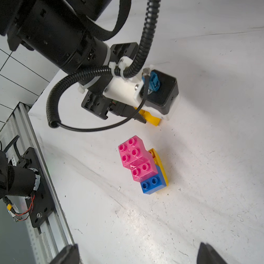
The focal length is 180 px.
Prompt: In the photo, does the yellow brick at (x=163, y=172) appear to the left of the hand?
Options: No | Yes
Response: No

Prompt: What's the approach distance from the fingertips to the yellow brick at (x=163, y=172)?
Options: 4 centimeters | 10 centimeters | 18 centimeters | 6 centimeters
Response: 18 centimeters

